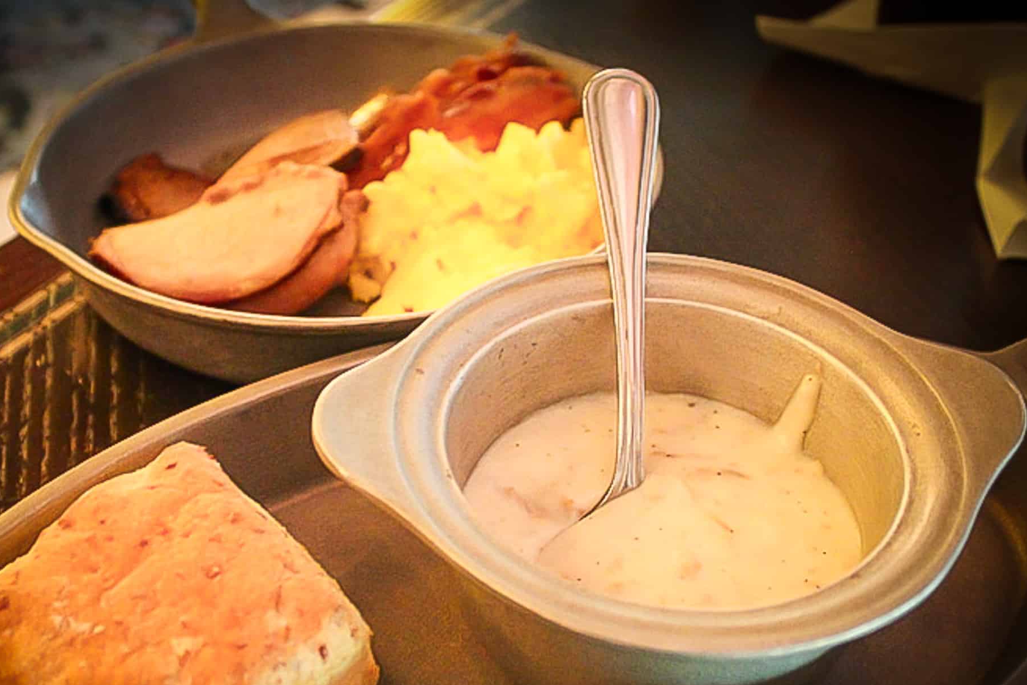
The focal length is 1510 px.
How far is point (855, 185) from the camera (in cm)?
55.1
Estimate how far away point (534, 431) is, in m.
0.41
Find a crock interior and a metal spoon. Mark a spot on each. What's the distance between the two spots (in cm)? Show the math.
Crock interior: at (684, 368), depth ≈ 41.0 cm
Metal spoon: at (625, 243), depth ≈ 39.4 cm
Offset across the image ≈ 3.7 cm
Depth offset = 41.0 - 39.4 = 1.6 cm
Distance = √(offset across the image² + depth offset²) = √(3.7² + 1.6²) = 4.0 cm
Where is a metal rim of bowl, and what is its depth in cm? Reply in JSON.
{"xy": [188, 306], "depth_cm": 42.3}
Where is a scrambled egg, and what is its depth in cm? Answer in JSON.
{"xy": [472, 216], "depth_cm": 48.5}
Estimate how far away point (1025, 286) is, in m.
0.50
